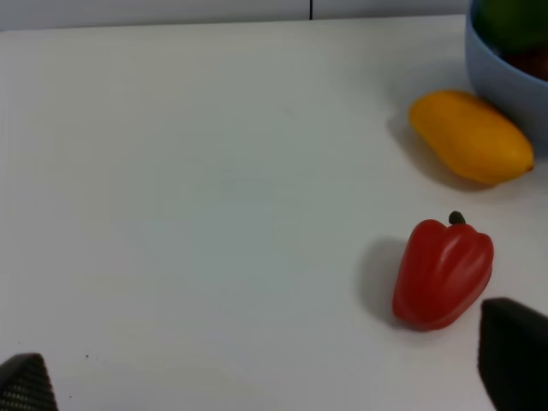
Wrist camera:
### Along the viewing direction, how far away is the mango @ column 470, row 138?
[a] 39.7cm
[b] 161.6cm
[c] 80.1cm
[a] 39.7cm

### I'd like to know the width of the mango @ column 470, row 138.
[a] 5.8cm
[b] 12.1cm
[a] 5.8cm

